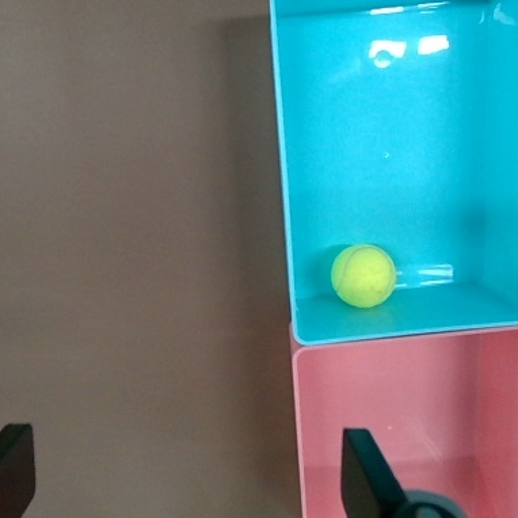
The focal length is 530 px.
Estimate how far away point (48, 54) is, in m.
0.53
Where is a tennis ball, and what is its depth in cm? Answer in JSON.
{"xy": [364, 267], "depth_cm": 53.3}
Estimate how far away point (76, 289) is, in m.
0.58
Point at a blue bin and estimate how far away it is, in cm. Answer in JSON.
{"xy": [418, 73], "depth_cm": 54.0}
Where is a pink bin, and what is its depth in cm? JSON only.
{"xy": [445, 402], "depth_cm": 62.6}
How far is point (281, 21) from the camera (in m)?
0.53
